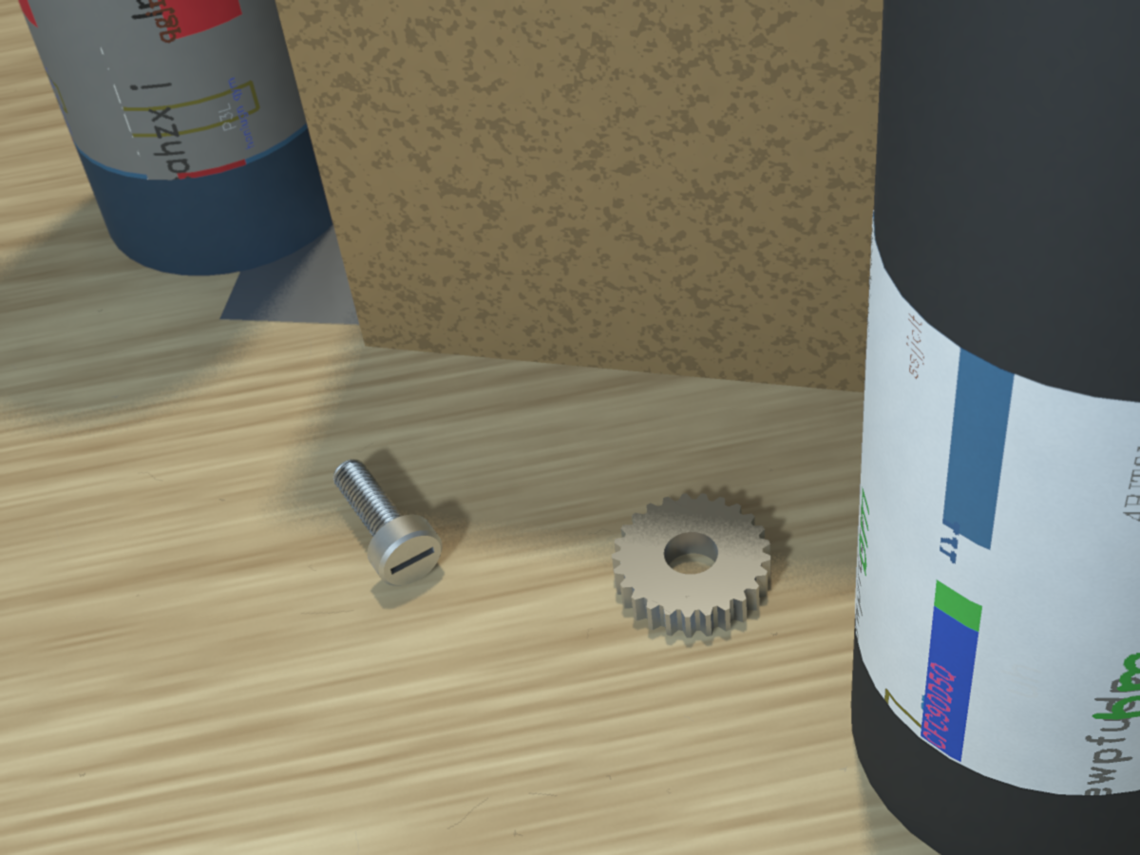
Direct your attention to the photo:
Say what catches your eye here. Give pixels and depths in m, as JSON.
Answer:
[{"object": "bolt", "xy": [392, 533], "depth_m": 0.431}]

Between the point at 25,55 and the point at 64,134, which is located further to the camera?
the point at 25,55

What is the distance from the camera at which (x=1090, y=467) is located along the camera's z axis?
26.7 cm

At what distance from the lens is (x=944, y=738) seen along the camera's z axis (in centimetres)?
34.2

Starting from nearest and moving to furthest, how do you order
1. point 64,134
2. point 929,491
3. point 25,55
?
point 929,491
point 64,134
point 25,55

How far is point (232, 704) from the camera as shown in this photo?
42.1 cm

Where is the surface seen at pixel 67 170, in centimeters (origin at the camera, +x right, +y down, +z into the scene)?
(-18.0, -9.2, 58.9)

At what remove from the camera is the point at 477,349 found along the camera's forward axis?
49.9 cm

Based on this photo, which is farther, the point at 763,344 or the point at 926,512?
the point at 763,344

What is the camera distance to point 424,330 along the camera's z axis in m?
0.498

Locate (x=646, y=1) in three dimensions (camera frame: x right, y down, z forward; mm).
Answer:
(18, -103, 396)

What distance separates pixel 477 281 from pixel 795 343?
94mm

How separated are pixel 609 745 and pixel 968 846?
3.49 inches

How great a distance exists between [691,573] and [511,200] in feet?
0.372

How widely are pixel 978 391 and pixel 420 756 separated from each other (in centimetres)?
19.2

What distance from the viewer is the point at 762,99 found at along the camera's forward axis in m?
0.409

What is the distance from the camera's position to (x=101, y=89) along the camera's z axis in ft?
1.609

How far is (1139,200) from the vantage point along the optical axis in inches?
8.94
